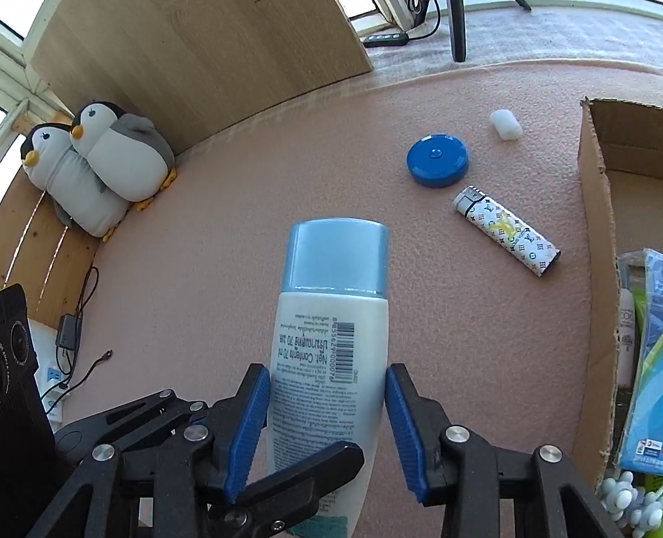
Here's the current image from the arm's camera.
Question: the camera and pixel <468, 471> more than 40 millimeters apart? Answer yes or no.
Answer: yes

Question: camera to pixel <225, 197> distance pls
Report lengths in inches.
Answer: 14.8 inches

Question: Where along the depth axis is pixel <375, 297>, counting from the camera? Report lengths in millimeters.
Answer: 116 millimeters

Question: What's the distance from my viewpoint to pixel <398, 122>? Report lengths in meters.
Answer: 0.288 meters

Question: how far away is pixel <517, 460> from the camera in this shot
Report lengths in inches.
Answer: 2.6 inches

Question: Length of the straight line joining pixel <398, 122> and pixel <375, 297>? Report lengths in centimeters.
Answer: 23.6 centimeters

